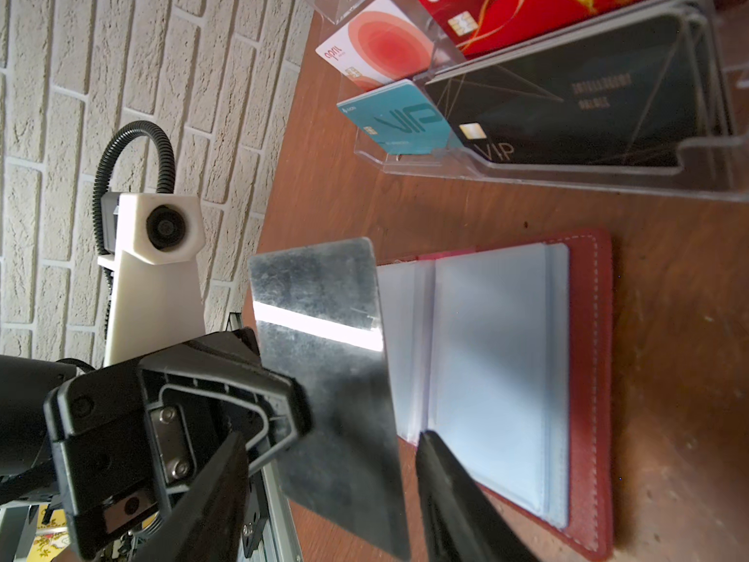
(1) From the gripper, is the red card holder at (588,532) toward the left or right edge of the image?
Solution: Right
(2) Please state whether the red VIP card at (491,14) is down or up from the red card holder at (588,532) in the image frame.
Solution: Up
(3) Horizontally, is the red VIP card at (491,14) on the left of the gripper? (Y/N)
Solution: N
